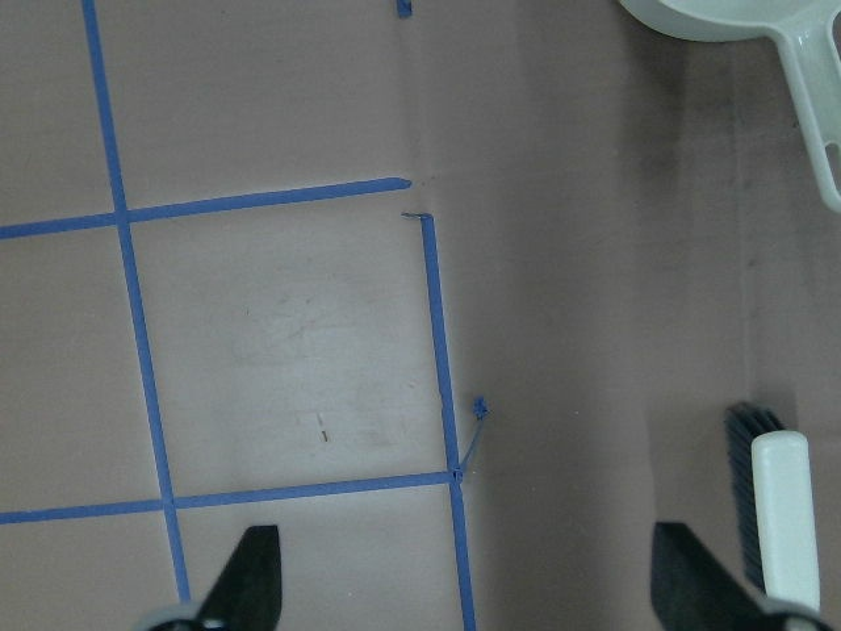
How far do you have to raise or lower the gripper, in its own frame, to point straight at the white dustpan at (798, 25)? Answer in mm. Answer: Up: 224 millimeters
Current distance from fingertips to the brush handle at (778, 452)? Answer in mm. Answer: About 361 millimeters
Does the end effector have to travel left to line up with the white dustpan at (798, 25)? Yes or no? Answer: No
